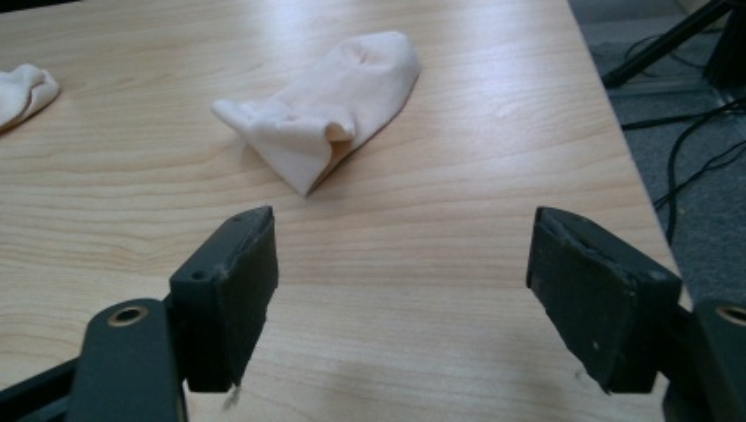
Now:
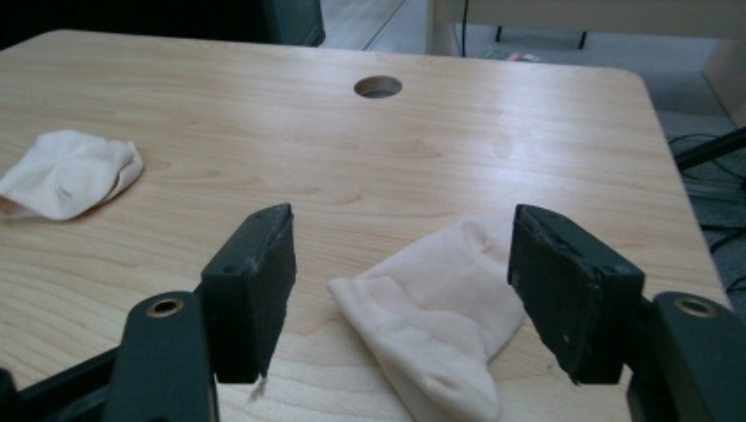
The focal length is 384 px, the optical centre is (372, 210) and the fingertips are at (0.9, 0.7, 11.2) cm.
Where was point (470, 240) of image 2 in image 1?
[348, 53]
